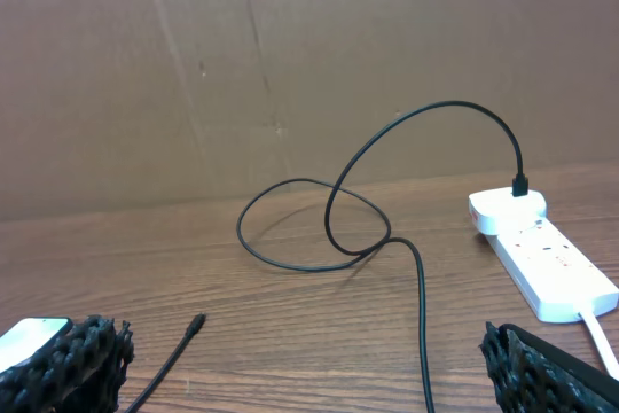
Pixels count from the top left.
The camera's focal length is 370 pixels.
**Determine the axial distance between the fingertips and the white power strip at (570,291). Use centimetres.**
17.5

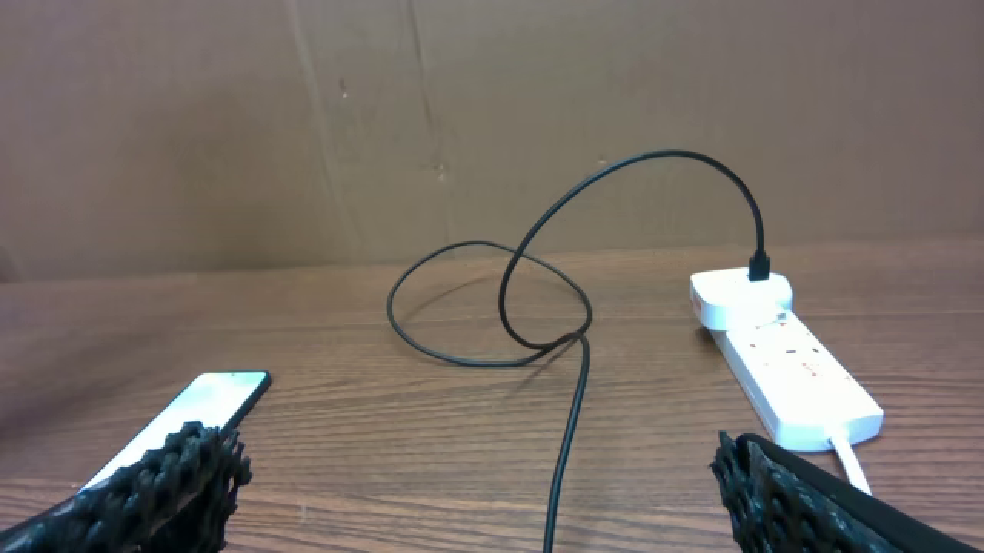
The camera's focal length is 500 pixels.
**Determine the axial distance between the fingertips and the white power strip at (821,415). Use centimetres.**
16.9

